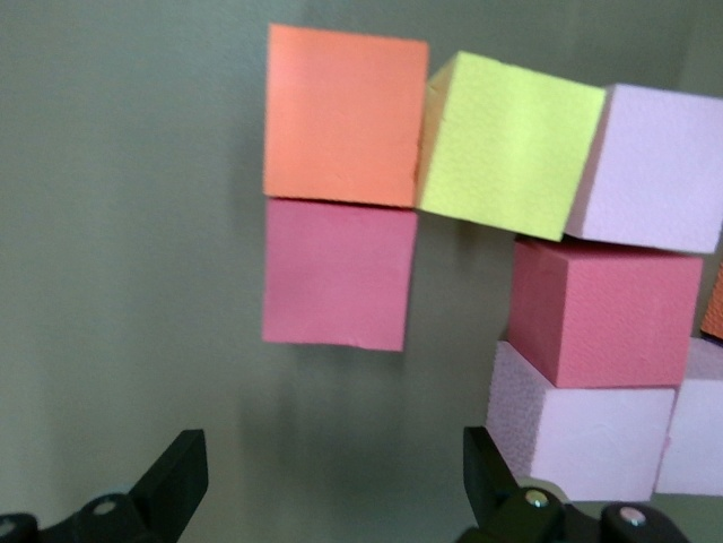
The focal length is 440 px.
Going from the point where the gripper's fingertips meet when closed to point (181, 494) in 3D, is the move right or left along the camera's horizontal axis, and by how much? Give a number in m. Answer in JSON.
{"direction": "left", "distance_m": 0.043}

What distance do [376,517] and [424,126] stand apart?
23.9cm

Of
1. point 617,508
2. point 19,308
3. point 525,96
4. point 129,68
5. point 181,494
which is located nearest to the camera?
point 617,508

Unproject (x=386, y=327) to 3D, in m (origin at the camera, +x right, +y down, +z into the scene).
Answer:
(0.009, 0.022, 0.178)

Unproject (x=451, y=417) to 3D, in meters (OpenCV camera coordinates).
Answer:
(0.053, 0.088, 0.265)

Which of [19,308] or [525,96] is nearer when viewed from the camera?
[525,96]

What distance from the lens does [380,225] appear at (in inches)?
6.66

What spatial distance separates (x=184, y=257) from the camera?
233mm

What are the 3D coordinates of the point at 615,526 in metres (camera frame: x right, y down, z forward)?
(0.053, 0.054, 0.092)

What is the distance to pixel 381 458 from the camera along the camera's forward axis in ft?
0.880

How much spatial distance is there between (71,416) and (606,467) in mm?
287

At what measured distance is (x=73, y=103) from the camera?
213 millimetres

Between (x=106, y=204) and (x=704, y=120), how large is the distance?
0.272m

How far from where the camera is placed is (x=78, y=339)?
0.240 meters

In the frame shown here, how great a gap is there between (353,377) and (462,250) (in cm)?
9.6

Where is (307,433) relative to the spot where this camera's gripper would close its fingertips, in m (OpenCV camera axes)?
(-0.023, 0.036, 0.097)

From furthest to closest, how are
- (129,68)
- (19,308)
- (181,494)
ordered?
(19,308) > (129,68) > (181,494)

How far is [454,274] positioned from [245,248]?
0.115 metres

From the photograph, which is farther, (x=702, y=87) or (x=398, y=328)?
(x=702, y=87)

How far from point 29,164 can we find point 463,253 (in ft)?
0.752

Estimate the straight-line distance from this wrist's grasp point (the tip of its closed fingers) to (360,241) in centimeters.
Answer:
7.3

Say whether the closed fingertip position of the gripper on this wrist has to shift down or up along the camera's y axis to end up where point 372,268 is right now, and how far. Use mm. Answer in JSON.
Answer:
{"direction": "up", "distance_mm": 62}

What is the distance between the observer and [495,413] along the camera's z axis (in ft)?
0.828

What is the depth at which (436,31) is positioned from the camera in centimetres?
21.5

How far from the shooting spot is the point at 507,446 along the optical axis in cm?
23.2

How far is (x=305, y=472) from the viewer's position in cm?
26.7

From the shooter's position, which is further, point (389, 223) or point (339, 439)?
point (339, 439)
